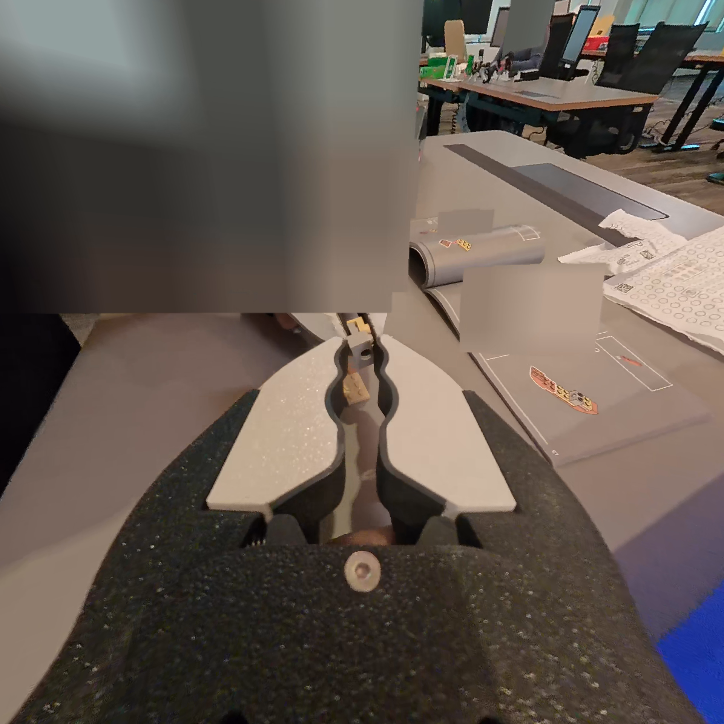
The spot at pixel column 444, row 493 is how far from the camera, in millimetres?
66 millimetres.
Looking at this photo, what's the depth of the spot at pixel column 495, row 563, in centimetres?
5 centimetres.
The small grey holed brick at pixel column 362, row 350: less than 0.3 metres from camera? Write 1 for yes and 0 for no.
1
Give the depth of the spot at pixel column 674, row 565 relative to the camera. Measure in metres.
0.15 metres.
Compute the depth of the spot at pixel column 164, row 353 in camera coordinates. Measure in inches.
10 inches.
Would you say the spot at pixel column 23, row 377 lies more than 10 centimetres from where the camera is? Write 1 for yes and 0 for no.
1
